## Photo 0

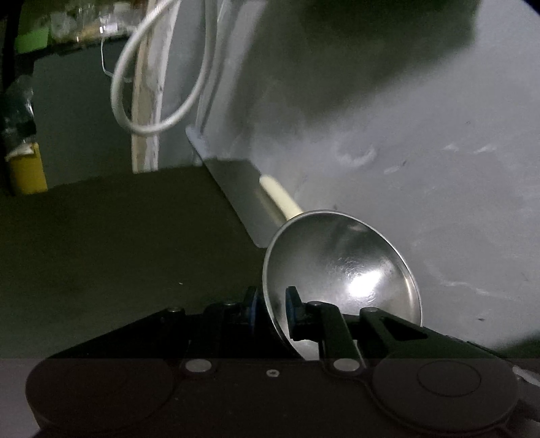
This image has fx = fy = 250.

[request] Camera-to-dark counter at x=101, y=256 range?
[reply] The dark counter at x=101, y=256 appears at a camera distance of 0.206 metres.
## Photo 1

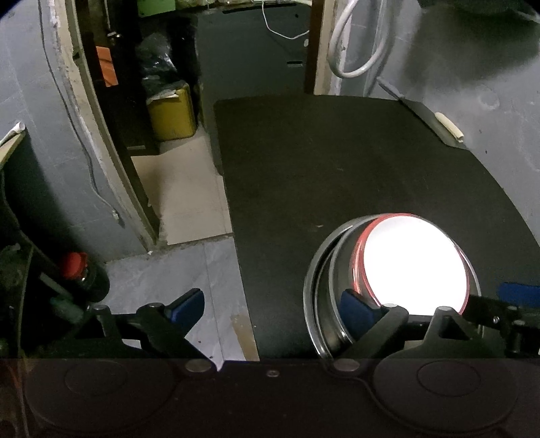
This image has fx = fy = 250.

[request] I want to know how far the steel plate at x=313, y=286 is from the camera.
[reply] The distance between the camera and the steel plate at x=313, y=286 comes out to 0.183 metres.
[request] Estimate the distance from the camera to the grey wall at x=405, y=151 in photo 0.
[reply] From the lens, the grey wall at x=405, y=151 in photo 0 is about 0.198 metres away.
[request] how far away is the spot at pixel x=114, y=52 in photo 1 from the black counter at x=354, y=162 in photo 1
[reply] The segment joining the black counter at x=354, y=162 in photo 1 and the spot at pixel x=114, y=52 in photo 1 has a length of 1.397 metres.
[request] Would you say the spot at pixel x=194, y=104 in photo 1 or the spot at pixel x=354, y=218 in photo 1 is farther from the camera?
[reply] Between the spot at pixel x=194, y=104 in photo 1 and the spot at pixel x=354, y=218 in photo 1, the greater distance from the camera belongs to the spot at pixel x=194, y=104 in photo 1.
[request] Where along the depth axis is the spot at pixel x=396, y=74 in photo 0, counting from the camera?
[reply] The camera sees the spot at pixel x=396, y=74 in photo 0 at a depth of 0.179 metres.
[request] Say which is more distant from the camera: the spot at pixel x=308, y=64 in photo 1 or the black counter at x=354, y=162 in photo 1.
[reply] Of the spot at pixel x=308, y=64 in photo 1 and the black counter at x=354, y=162 in photo 1, the more distant from the viewpoint is the spot at pixel x=308, y=64 in photo 1.
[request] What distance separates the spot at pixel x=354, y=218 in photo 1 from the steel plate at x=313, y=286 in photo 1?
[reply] A string stretched from the spot at pixel x=354, y=218 in photo 1 to the steel plate at x=313, y=286 in photo 1 would measure 0.114 metres.
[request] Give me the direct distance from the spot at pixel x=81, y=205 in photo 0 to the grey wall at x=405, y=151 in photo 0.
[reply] In the real scene, the spot at pixel x=81, y=205 in photo 0 and the grey wall at x=405, y=151 in photo 0 are separated by 0.353 metres, point to point.
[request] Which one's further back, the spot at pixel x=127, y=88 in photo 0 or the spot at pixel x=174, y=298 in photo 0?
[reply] Between the spot at pixel x=127, y=88 in photo 0 and the spot at pixel x=174, y=298 in photo 0, the more distant from the lens is the spot at pixel x=127, y=88 in photo 0.
